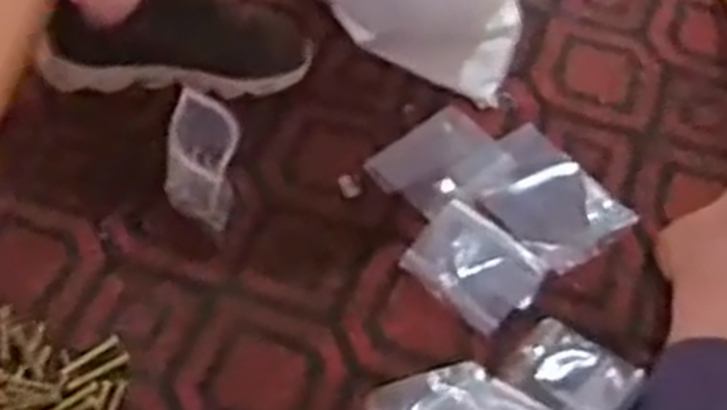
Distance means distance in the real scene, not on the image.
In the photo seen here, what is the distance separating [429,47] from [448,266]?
22.9 centimetres

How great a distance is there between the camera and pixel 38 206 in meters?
0.905

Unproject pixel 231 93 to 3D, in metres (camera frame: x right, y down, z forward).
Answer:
(-0.127, -0.107, 0.990)

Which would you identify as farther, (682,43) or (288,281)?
(682,43)

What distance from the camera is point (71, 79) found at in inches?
37.86

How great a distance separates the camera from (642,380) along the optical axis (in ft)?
2.667

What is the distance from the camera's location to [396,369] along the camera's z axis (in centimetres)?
84.6

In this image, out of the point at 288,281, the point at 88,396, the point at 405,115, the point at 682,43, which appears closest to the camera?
the point at 88,396

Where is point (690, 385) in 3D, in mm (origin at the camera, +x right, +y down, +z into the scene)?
(251, 139, 788)

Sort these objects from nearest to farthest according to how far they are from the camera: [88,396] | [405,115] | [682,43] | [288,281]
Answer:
[88,396] → [288,281] → [405,115] → [682,43]

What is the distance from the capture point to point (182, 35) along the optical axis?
93.7cm

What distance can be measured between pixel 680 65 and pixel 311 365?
1.711 feet

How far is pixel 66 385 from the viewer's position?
79.6 cm

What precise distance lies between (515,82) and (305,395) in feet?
1.306

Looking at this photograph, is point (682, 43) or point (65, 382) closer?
point (65, 382)

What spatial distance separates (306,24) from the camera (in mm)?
1052

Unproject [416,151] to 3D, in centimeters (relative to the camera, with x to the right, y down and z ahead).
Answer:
(5.0, -5.0, 95.7)

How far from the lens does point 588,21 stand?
1090mm

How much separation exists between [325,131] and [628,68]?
310 millimetres

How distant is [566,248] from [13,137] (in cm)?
52.0

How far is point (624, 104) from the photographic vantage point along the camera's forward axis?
3.343 feet

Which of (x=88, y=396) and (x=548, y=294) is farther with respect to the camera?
(x=548, y=294)

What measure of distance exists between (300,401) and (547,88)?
413 mm
